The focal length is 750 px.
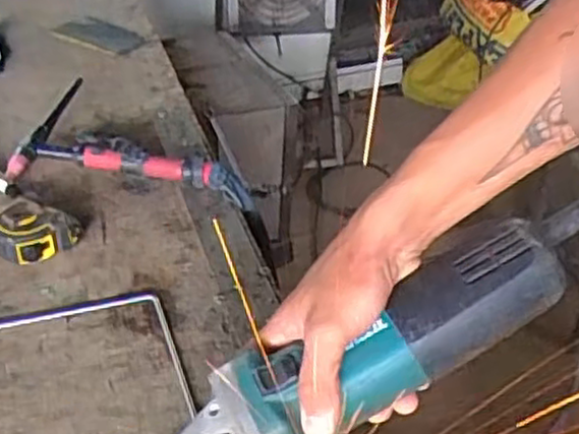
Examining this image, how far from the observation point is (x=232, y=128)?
1.149m

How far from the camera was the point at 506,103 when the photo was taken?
1.411ft

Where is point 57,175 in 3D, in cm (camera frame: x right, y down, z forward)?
(-24.7, -4.4, 78.5)

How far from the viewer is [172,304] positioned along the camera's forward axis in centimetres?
65.2

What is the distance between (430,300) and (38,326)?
347 mm

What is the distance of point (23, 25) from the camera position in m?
1.078

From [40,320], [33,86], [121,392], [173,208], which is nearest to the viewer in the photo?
[121,392]

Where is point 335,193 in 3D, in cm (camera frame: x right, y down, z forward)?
(13.2, -6.7, 217.5)

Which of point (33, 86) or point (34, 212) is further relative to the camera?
point (33, 86)

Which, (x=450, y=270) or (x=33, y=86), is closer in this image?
(x=450, y=270)

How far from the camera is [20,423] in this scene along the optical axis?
21.30 inches

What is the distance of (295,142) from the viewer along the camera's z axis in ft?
6.945

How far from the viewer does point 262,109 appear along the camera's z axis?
3.814ft

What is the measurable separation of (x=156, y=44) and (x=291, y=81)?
1.427 m

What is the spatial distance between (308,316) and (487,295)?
4.11 inches

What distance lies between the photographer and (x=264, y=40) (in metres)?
2.188

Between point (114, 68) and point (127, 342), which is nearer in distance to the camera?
point (127, 342)

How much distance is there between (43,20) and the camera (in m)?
1.096

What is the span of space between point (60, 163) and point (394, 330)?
0.478 m

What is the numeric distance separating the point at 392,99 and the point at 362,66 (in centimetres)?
16.7

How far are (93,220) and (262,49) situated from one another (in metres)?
1.612

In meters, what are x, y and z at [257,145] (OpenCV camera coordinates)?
(-0.050, -0.113, 1.189)

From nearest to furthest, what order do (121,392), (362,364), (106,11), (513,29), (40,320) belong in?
(362,364), (121,392), (40,320), (106,11), (513,29)
